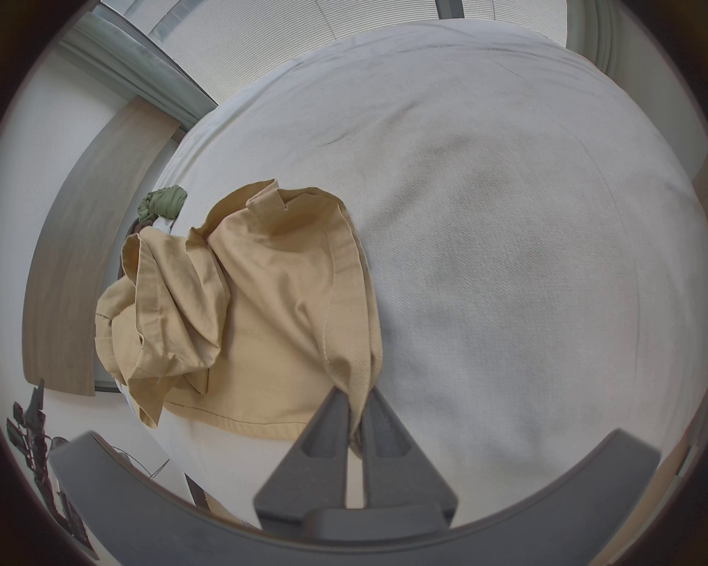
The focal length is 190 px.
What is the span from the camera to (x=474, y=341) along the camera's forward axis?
0.099m

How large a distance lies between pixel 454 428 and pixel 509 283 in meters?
0.095

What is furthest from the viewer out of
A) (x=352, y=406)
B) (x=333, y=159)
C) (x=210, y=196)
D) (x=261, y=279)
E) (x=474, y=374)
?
(x=210, y=196)

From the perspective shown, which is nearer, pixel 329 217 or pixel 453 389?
pixel 453 389

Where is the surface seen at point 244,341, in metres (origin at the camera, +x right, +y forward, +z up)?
(-0.087, 0.136, -0.046)

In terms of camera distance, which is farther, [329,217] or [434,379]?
[329,217]

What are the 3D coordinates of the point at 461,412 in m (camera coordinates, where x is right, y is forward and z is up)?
(0.064, 0.091, -0.077)

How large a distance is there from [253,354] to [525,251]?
205 millimetres

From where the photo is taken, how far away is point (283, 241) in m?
0.130

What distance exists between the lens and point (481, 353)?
96mm

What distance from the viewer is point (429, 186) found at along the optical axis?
132 millimetres

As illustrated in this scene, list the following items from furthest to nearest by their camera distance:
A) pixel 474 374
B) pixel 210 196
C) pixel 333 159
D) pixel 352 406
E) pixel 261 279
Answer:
pixel 210 196
pixel 333 159
pixel 261 279
pixel 474 374
pixel 352 406

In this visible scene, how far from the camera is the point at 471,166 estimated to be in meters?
0.121

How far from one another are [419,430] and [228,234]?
194mm

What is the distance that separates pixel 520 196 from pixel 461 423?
0.517 ft

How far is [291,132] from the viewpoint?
231 millimetres

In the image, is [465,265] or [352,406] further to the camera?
[465,265]

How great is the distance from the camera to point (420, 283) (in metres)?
0.119

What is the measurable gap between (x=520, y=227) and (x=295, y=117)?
1.125ft

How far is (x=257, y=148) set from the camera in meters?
0.254

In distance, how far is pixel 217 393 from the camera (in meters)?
0.136

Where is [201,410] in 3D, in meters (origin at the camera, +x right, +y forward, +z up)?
(-0.151, 0.135, -0.125)

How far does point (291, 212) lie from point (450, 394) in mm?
154
